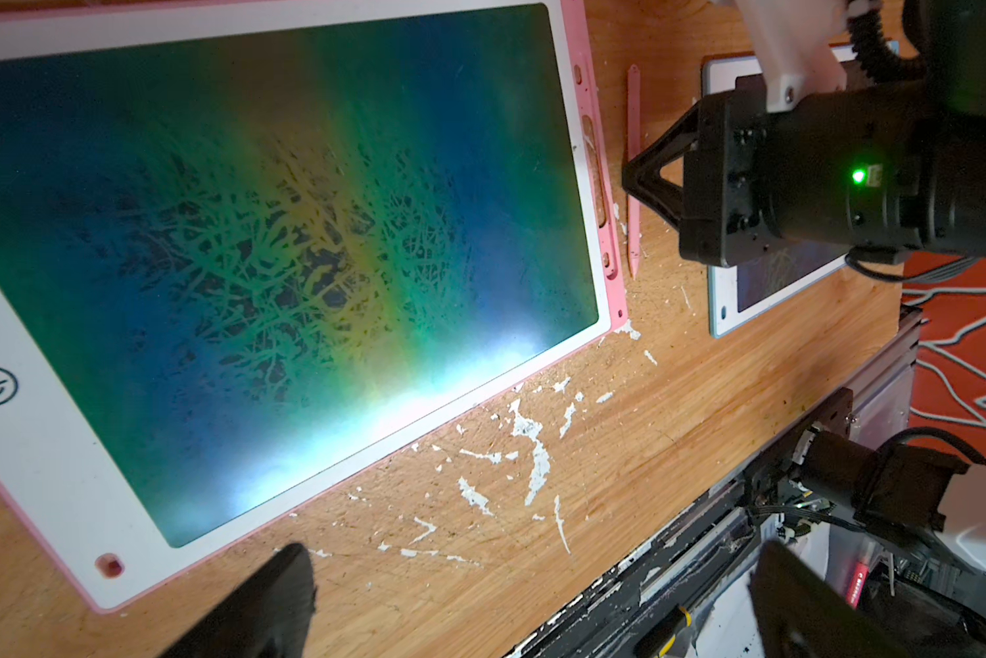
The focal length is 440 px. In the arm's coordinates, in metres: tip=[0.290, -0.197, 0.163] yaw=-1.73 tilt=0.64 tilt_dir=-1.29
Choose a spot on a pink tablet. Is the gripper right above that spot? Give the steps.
Pink tablet: at (252, 226)
Where the gripper would land: (364, 376)
Gap right in the image ≈ -0.038 m
Gap up in the image ≈ 0.067 m
Image right, in the arm's axes = (cos(yaw), sin(yaw)) = (cos(-1.73), sin(-1.73)) = (-0.159, -0.987)
Image up, in the arm's axes = (-sin(yaw), cos(yaw)) = (0.987, -0.159)
Move = gap right × image right + gap up × image up = -0.038 × (-0.159, -0.987) + 0.067 × (0.987, -0.159) = (0.072, 0.027) m
Target = tip + move = (0.290, -0.197) + (0.072, 0.027) = (0.362, -0.170) m
Length of the move = √(0.072² + 0.027²) = 0.077 m
Lined up (within 0.02 m)? 0.077 ≥ 0.02, so no
